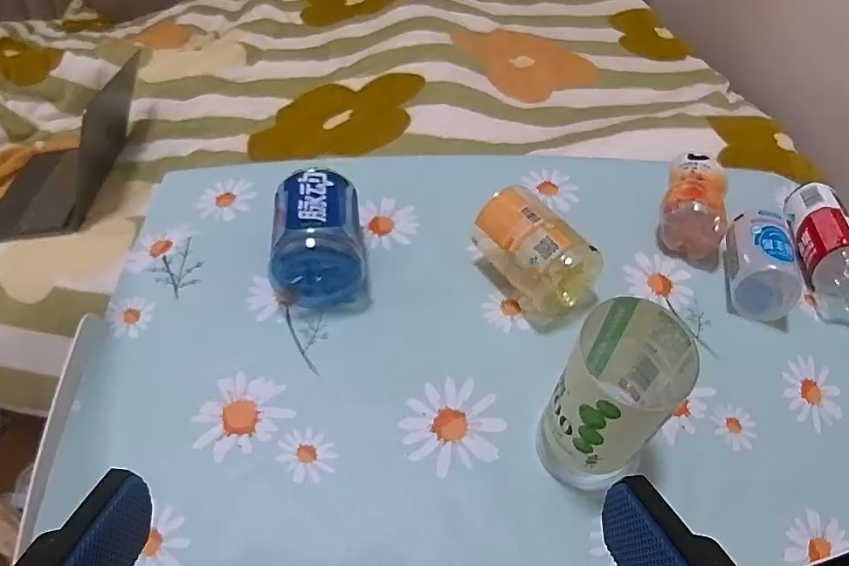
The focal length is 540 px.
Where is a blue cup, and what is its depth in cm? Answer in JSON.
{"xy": [319, 243], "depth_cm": 34.5}
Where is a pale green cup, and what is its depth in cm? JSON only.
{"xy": [616, 396], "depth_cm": 22.2}
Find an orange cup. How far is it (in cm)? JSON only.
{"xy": [694, 208], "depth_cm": 36.2}
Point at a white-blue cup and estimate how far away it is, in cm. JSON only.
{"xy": [764, 265], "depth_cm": 32.3}
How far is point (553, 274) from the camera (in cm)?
33.4
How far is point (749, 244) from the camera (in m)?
0.343
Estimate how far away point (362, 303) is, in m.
0.388
